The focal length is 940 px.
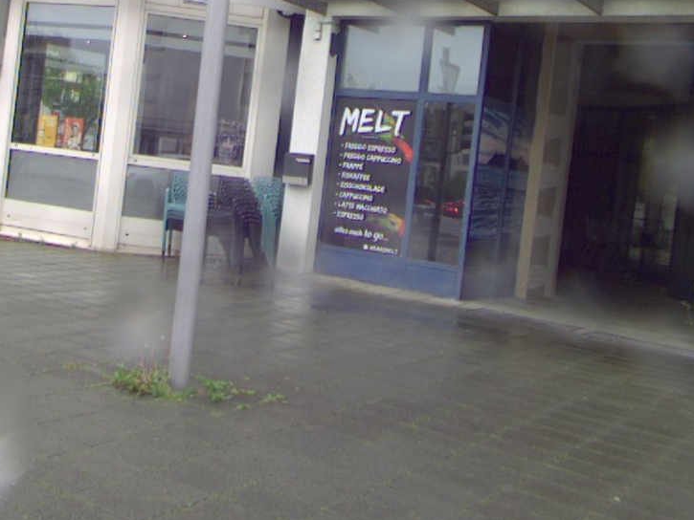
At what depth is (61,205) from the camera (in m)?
12.2

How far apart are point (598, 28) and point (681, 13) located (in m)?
2.40

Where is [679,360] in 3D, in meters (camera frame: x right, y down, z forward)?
(2.81, 0.81, 9.00)

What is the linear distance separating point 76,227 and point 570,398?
7506 mm

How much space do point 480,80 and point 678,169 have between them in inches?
330

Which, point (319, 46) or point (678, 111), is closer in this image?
point (319, 46)

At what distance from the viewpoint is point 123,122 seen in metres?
12.0

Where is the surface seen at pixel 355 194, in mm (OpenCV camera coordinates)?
(74, -770, 11684)

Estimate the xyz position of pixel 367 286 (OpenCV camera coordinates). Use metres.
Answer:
(0.20, 0.28, 11.49)

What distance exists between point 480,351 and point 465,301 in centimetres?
300

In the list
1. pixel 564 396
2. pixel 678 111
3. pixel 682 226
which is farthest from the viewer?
pixel 678 111

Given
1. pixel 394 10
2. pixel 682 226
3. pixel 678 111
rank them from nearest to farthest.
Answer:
1. pixel 394 10
2. pixel 682 226
3. pixel 678 111

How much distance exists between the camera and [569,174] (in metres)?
13.2

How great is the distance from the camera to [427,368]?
7.16 meters

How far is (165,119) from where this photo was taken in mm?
12143

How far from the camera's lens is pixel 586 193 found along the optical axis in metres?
26.3

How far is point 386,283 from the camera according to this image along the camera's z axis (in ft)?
37.6

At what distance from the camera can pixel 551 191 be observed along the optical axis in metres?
12.7

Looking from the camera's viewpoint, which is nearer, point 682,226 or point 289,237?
point 289,237

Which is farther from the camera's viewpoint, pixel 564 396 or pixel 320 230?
pixel 320 230

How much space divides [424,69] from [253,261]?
3.35 meters

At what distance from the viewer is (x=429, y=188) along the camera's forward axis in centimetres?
1125

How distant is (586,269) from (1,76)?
11517 mm
